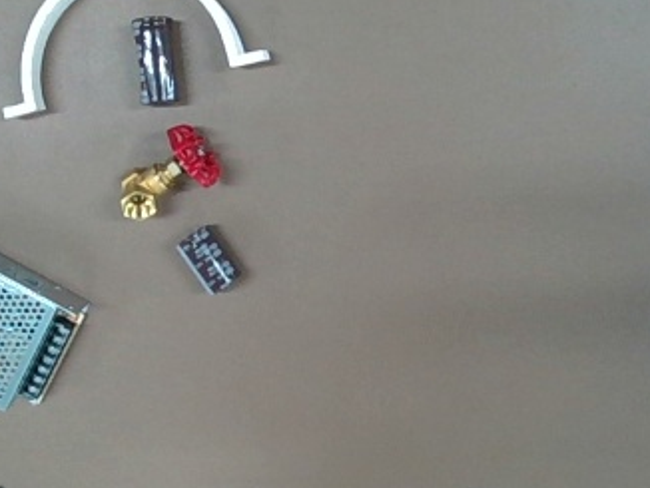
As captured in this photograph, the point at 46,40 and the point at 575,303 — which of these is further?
the point at 575,303

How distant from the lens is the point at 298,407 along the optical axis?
623 mm

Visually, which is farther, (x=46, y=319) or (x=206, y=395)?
(x=206, y=395)

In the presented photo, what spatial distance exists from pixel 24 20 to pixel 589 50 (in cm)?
42.0

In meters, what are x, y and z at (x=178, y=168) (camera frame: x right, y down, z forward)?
(-0.107, -0.055, 0.559)

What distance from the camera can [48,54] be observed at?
0.57 metres

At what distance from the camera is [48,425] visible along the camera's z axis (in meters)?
0.62

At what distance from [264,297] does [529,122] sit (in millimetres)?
241

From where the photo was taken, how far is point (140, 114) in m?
0.58

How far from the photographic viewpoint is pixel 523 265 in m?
0.60

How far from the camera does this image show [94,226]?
0.60 meters

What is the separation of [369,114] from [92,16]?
0.22 metres

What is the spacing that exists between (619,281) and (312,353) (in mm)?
244

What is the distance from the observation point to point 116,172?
23.18 inches

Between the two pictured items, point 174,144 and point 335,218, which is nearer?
point 174,144

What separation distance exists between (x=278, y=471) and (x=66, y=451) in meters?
0.18

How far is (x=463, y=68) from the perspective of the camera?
57.7 centimetres

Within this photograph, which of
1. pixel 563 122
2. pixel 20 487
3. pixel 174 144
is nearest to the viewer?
pixel 174 144

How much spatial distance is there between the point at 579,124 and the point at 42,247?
1.385 ft

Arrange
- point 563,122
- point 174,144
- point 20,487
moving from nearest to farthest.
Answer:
point 174,144 → point 563,122 → point 20,487

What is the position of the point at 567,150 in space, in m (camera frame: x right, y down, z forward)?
(0.181, -0.070, 0.588)

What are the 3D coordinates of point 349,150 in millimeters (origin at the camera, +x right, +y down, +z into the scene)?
(18, -71, 587)

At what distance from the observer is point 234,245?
599 mm
